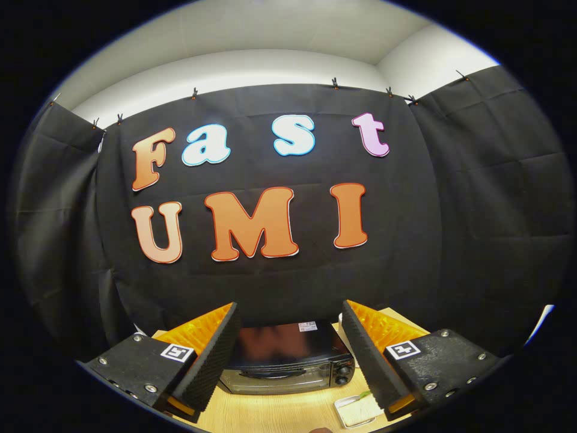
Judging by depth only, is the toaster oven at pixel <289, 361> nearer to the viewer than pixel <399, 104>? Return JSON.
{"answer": true}
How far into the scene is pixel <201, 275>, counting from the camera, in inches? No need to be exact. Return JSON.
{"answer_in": 28}
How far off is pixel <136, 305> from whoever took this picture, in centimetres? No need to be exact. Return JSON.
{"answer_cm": 69}
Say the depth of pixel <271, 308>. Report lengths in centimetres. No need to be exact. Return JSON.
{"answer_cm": 73}
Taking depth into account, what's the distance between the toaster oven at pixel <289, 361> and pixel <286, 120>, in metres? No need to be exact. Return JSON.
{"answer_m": 0.94}
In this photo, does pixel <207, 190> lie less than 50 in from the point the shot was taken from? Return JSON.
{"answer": true}
